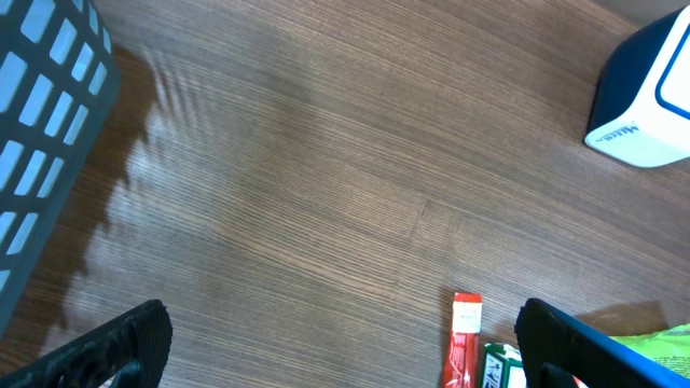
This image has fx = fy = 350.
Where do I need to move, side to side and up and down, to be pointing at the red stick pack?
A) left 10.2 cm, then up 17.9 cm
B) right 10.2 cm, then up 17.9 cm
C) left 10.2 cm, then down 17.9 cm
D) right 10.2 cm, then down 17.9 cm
D) right 10.2 cm, then down 17.9 cm

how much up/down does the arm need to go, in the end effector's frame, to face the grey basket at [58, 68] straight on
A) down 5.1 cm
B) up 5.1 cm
B) up 5.1 cm

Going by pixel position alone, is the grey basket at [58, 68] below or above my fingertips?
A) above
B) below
A) above

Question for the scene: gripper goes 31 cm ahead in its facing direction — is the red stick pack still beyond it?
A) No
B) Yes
A) No

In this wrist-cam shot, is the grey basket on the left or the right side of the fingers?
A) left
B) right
A) left

